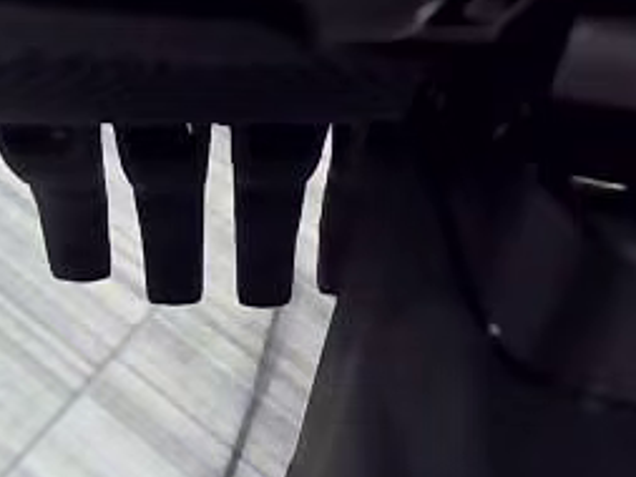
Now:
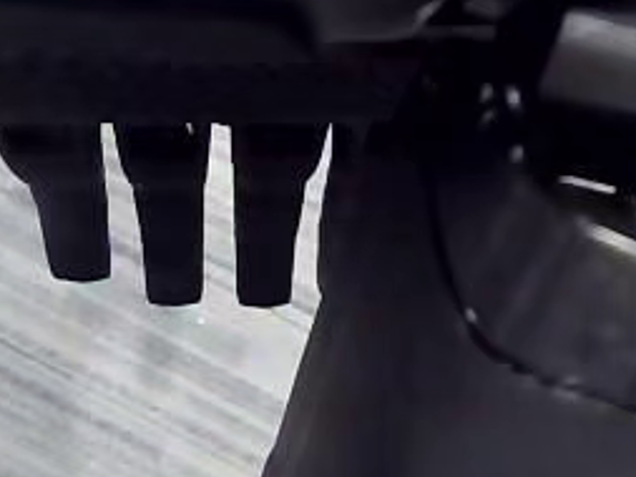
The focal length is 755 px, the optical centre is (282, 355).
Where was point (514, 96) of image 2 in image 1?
on the gripper
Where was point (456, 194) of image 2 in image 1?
on the gripper
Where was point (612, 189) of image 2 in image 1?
on the gripper
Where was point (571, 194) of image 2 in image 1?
on the gripper
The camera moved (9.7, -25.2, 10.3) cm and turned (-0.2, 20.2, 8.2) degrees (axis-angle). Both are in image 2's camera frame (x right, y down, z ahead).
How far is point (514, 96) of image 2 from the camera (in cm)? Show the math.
Same point in image 1: it moves with the camera, so can't triangulate
Estimated depth ≈ 5.9 cm
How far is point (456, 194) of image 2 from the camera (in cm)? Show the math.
Same point in image 1: it moves with the camera, so can't triangulate
Estimated depth ≈ 6.3 cm
